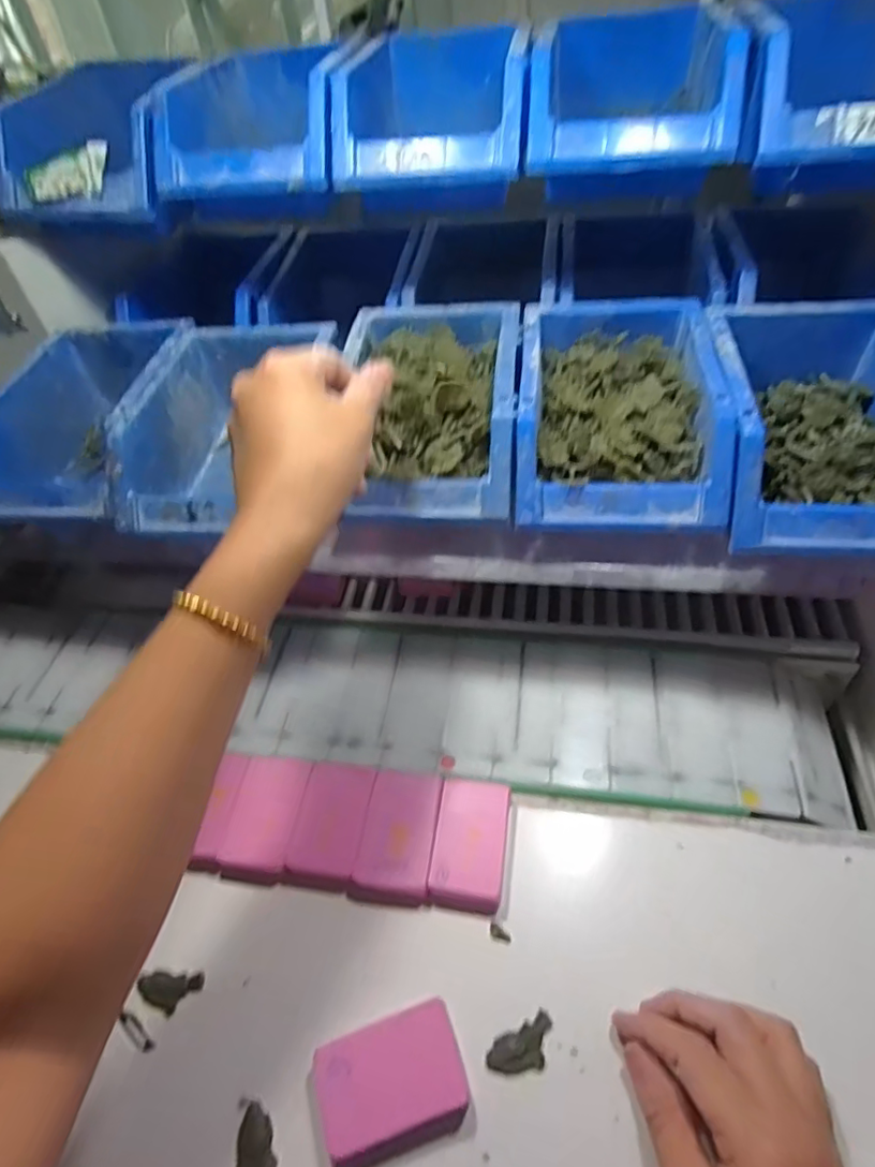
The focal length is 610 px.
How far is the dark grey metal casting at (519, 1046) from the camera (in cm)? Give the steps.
Edge pixels: (486, 1067), (552, 1024)
True span ≈ 4.1 cm
Span in the image = √((552 - 486)² + (1067 - 1024)²) = 79 px
Depth = focal length · true span / span in the image = 610 · 4.1 / 79 = 31.7 cm
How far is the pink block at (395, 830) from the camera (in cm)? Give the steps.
Edge pixels: (405, 773), (386, 903)
True span ≈ 8.3 cm
Span in the image = √((405 - 386)² + (903 - 773)²) = 131 px
Depth = focal length · true span / span in the image = 610 · 8.3 / 131 = 38.6 cm
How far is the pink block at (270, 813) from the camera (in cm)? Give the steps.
Edge pixels: (279, 758), (245, 880)
True span ≈ 8.2 cm
Span in the image = √((279 - 245)² + (880 - 758)²) = 127 px
Depth = focal length · true span / span in the image = 610 · 8.2 / 127 = 39.4 cm
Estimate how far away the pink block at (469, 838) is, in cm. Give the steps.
Edge pixels: (478, 781), (462, 911)
True span ≈ 8.1 cm
Span in the image = √((478 - 462)² + (911 - 781)²) = 131 px
Depth = focal length · true span / span in the image = 610 · 8.1 / 131 = 37.7 cm
